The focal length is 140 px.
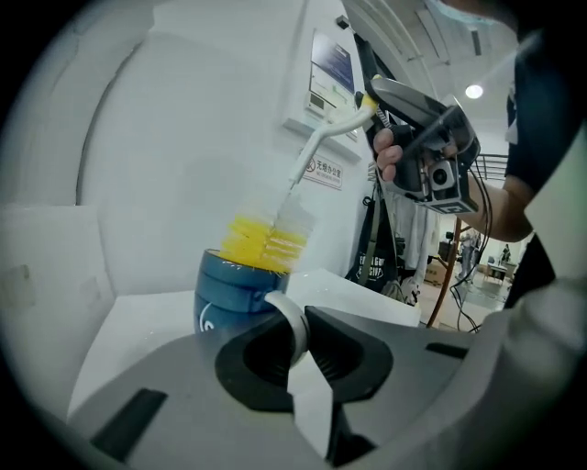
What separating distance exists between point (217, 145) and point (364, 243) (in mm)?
689

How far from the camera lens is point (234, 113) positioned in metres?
0.317

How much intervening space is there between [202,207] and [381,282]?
73.1 cm

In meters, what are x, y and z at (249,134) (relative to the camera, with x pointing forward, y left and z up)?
(0.359, 0.141, 0.313)

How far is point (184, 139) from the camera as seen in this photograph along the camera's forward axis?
0.263 metres

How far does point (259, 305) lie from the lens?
0.087 metres

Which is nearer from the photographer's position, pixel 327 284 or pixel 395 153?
pixel 395 153

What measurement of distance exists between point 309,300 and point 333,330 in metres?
0.319

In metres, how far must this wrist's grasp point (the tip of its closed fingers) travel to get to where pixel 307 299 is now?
0.287

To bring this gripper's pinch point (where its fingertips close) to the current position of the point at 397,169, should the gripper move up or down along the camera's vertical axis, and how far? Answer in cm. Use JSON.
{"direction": "up", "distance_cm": 12.6}

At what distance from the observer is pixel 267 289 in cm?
9.2

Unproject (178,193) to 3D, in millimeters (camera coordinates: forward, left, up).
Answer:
(284, 300, 109)

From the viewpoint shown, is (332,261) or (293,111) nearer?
(293,111)

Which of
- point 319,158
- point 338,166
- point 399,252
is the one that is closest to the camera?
point 319,158

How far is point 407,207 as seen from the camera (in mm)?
973

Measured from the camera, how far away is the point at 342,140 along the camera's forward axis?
511 millimetres

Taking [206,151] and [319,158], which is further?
[319,158]

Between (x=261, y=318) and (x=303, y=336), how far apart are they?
3.3cm

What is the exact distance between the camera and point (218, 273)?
0.270 feet

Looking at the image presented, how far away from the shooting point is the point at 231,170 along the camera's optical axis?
1.158 feet

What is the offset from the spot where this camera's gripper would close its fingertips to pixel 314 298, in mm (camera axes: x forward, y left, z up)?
(262, -44, -126)

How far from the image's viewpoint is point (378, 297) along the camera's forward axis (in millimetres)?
379

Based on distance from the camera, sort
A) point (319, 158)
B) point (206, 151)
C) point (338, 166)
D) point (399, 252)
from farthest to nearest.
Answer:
point (399, 252)
point (338, 166)
point (319, 158)
point (206, 151)

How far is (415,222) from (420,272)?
0.404 m

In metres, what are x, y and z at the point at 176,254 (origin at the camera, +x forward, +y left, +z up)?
(0.300, 0.316, -0.050)

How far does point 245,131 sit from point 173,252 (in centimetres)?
40.3

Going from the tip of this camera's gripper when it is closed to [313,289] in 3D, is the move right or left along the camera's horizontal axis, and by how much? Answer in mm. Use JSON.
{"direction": "right", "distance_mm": 47}
